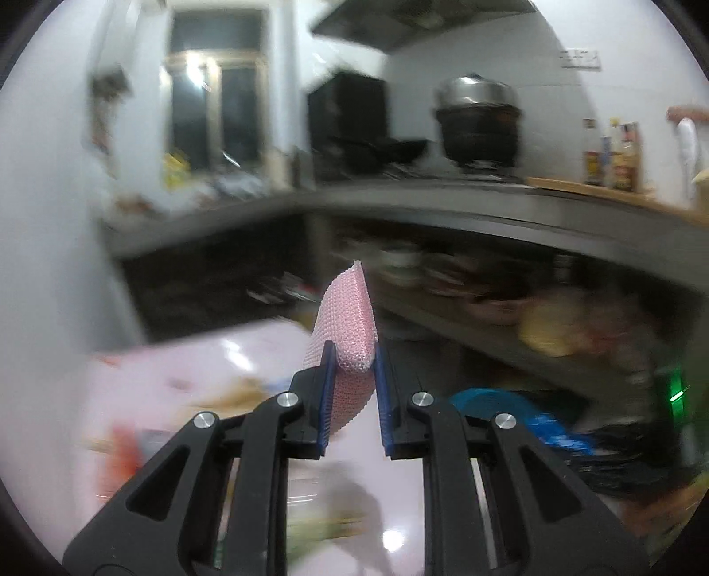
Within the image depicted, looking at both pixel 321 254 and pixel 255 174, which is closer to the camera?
pixel 321 254

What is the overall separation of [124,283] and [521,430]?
1.399 meters

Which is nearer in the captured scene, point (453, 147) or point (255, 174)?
point (453, 147)

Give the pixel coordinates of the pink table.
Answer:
(248, 354)

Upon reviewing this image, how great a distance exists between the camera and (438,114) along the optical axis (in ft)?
2.418

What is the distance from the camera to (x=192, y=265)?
4.653 feet

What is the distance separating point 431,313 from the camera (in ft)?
2.941

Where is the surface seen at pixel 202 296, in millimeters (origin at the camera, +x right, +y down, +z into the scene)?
(-934, 87, 1468)

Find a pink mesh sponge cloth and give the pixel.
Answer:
(346, 323)

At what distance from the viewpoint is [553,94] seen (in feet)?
1.822

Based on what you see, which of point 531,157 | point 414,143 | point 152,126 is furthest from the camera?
point 152,126

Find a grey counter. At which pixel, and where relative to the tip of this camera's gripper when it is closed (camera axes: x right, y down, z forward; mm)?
(443, 199), offset (219, -242, 511)

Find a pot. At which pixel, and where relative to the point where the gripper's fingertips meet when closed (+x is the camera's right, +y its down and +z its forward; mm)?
(479, 124), offset (354, -489, 501)

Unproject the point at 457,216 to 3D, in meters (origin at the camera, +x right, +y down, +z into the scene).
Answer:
(0.266, -0.172, 0.667)

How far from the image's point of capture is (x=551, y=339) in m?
0.598

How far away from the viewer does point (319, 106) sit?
1.365m

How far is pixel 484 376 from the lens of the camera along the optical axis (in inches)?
40.42

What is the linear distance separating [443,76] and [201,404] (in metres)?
1.512

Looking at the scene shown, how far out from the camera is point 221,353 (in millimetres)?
546

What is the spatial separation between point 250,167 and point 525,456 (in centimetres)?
207.8

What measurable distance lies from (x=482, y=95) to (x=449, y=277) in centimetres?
60.7
